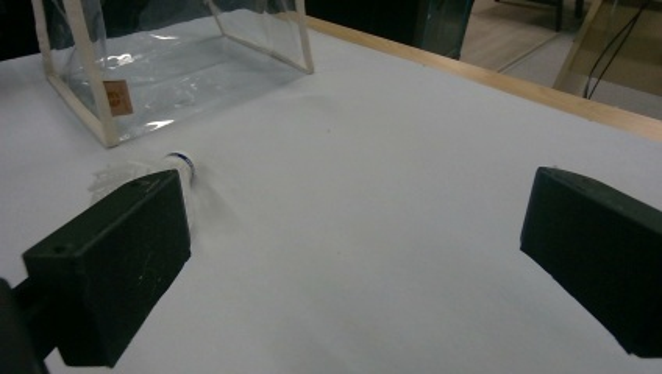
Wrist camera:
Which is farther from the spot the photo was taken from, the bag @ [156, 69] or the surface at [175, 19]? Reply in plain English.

For the bag @ [156, 69] versus the surface at [175, 19], the deeper object is the surface at [175, 19].

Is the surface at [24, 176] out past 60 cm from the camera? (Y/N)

N

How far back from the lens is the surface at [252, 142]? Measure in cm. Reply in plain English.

Relative to the camera, the surface at [252, 142] sits at a depth of 32.1 cm.

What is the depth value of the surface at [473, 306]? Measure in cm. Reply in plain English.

From where the picture was taken, the surface at [473, 306] is about 19.8 cm away.

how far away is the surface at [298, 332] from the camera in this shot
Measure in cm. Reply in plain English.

The distance from the camera to the surface at [298, 332] is 18.6 cm.

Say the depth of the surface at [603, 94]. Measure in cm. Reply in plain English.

From the lens, the surface at [603, 94] is about 121.0 cm away.

